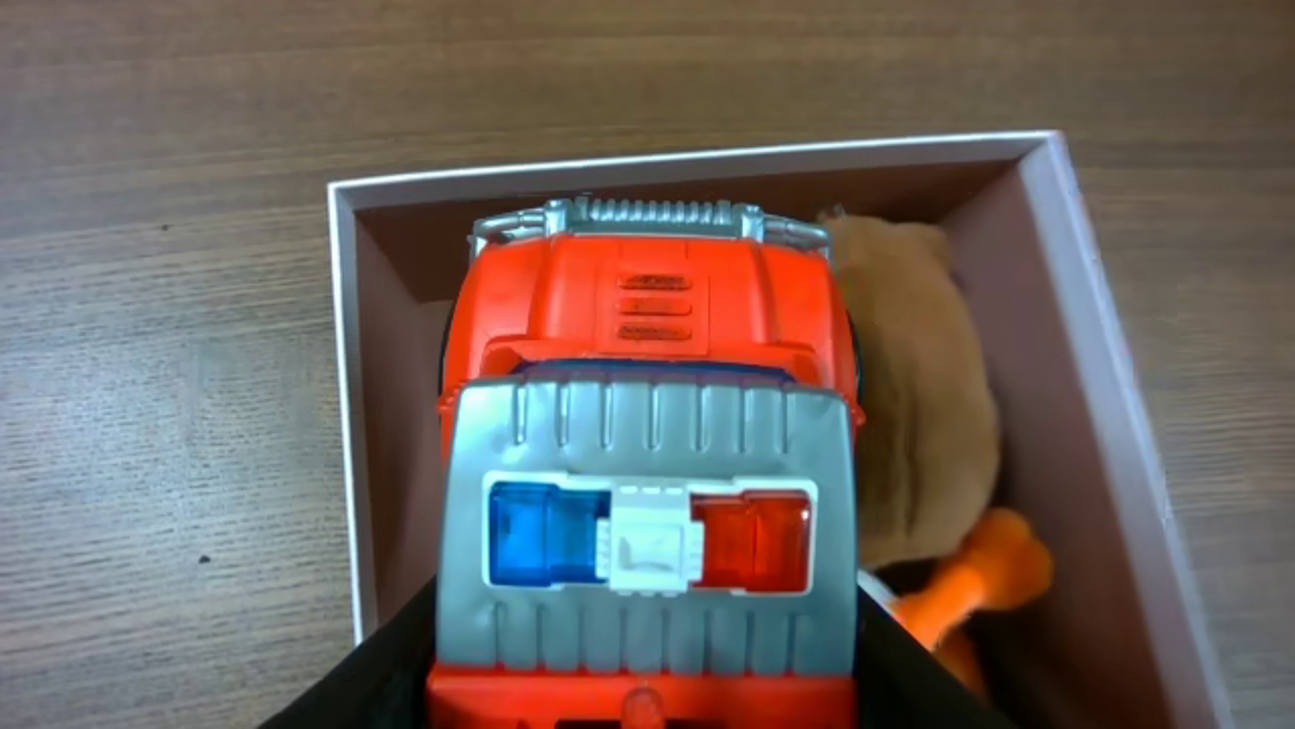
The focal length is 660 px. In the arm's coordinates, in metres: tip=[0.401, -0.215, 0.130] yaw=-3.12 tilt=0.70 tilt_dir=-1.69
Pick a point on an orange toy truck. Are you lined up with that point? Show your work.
Orange toy truck: at (648, 365)
Spot straight below the gripper: (643, 599)
Offset right in the image: about -0.002 m
Offset up in the image: about 0.028 m
Image right, in the arm's axes = (cos(yaw), sin(yaw)) = (cos(-3.12), sin(-3.12)) = (-1.000, -0.022)
Image up, in the arm's axes = (-sin(yaw), cos(yaw)) = (0.022, -1.000)
Move = offset right * image right + offset up * image up = -0.002 * (-1.000, -0.022) + 0.028 * (0.022, -1.000) = (0.003, -0.028) m
Target = tip + move = (0.401, -0.215) + (0.003, -0.028) = (0.404, -0.243) m
Length of the move = sqrt(0.003^2 + (-0.028)^2) = 0.028 m
Lined up (within 0.02 m)? 0.028 >= 0.02, so no
